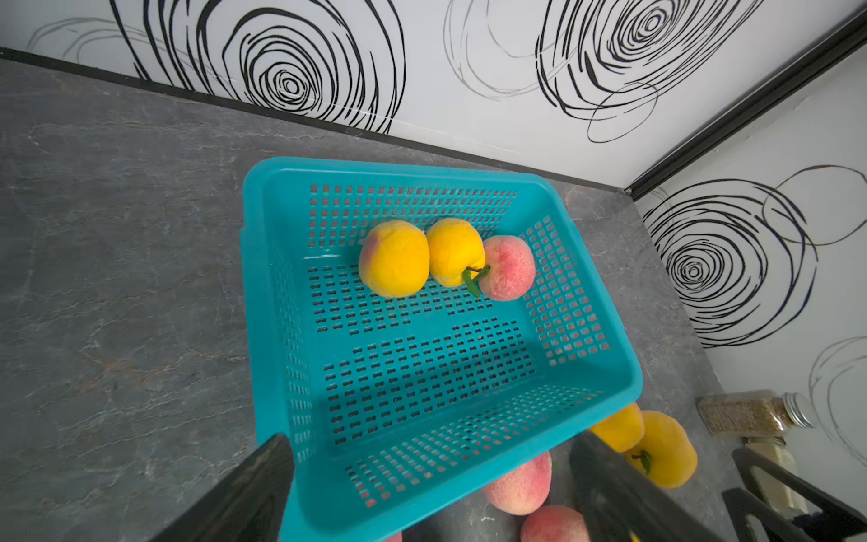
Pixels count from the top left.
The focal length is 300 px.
Prompt: left/right distance from the fingertips to the teal basket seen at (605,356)
Give it in m.
Response: 0.196 right

Prompt: what's the forward distance to the teal basket from the fingertips along the gripper's pointing direction
Give it in m. Just the number.
Response: 0.202

